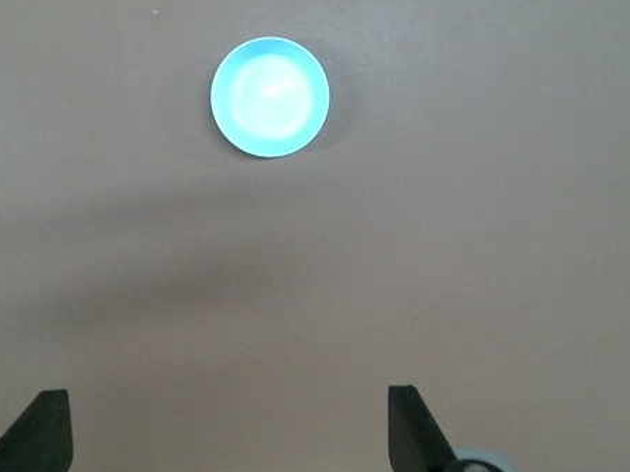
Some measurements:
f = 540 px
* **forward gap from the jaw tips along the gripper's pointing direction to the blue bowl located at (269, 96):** 43.3 centimeters
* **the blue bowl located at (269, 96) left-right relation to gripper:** right
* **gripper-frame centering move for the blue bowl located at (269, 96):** right: 1.9 centimeters / up: 12.1 centimeters
